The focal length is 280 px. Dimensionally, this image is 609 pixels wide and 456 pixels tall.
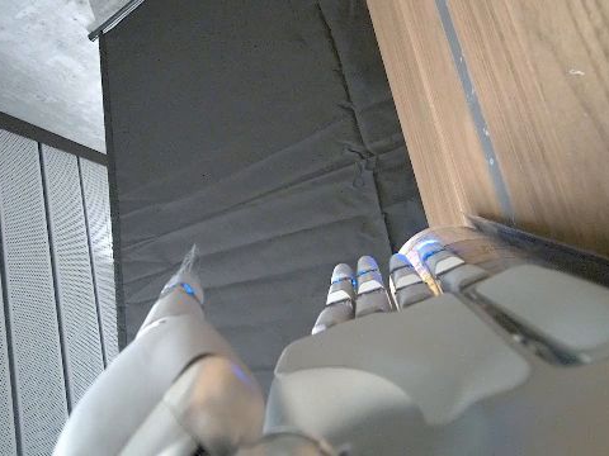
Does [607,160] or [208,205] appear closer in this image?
[607,160]

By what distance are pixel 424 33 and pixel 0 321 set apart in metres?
1.622

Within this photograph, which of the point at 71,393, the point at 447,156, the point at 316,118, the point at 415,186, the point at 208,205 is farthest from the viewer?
the point at 71,393

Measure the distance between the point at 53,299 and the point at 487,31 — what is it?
1.736 m

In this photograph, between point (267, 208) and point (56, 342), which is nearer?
point (267, 208)

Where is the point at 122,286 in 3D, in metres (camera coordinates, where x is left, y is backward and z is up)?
(0.539, -0.803, -0.161)

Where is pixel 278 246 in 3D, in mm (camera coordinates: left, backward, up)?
(65, -690, -43)

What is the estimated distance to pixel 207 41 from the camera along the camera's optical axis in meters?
0.843

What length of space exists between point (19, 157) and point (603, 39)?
1.893m

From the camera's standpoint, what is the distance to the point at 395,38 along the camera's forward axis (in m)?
0.439

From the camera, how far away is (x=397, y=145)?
24.10 inches

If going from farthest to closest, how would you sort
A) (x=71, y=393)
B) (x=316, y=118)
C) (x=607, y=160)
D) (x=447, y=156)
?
1. (x=71, y=393)
2. (x=316, y=118)
3. (x=447, y=156)
4. (x=607, y=160)

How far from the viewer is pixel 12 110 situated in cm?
127.4

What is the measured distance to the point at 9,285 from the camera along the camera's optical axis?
3.659ft

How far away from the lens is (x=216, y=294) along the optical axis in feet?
2.374

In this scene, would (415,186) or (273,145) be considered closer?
(415,186)

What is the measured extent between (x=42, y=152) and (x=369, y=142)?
1.680 metres

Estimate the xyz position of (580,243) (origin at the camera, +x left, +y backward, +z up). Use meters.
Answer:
(-0.159, -0.169, -0.009)

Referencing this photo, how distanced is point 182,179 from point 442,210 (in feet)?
2.236

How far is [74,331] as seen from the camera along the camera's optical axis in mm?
1308

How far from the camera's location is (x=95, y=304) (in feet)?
4.748

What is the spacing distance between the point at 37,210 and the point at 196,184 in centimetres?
111.0

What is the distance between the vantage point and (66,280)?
4.408ft
